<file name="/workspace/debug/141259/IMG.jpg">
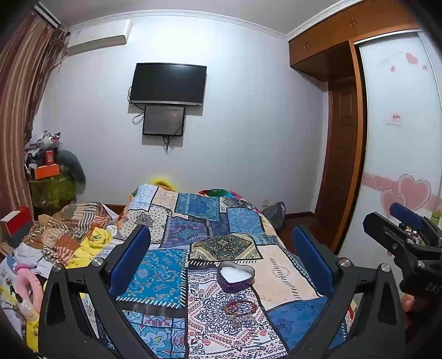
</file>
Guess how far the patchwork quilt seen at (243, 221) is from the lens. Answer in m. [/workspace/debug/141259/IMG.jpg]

0.93

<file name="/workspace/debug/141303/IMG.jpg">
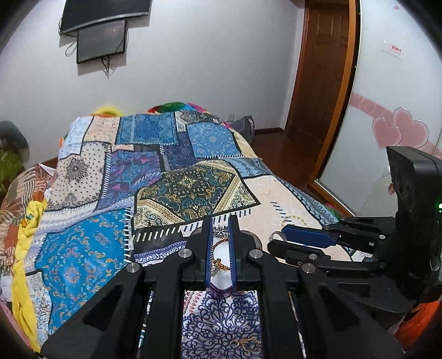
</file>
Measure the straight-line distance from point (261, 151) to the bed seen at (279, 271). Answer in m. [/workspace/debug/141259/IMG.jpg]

1.56

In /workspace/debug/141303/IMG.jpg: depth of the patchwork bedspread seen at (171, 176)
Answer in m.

0.34

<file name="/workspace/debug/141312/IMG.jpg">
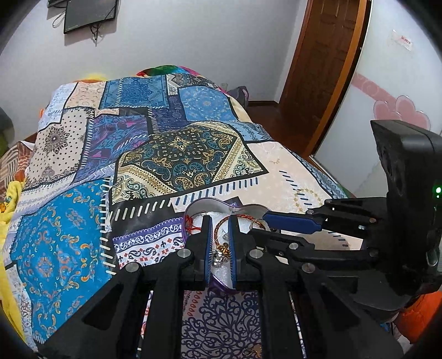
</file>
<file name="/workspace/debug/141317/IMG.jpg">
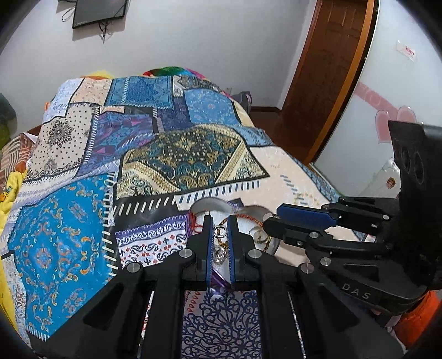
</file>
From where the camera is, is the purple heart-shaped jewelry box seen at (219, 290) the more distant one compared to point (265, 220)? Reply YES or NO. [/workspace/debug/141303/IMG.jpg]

NO

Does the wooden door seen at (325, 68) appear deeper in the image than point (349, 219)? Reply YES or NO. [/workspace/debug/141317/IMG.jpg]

YES

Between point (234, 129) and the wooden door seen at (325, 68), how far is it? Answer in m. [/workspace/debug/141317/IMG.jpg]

1.77

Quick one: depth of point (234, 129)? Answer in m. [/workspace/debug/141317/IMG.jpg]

0.35

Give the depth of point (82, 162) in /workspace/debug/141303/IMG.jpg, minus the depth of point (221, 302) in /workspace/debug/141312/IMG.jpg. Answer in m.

0.30

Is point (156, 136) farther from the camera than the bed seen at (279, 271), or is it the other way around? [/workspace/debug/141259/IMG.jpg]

point (156, 136)

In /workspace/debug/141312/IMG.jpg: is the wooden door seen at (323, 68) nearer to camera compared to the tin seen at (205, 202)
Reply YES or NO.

NO

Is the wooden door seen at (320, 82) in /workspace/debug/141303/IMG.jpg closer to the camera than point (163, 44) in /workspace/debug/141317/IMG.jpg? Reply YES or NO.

NO

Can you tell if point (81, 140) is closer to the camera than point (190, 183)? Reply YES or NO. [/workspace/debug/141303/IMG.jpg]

NO

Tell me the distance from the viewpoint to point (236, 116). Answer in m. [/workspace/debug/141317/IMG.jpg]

0.63

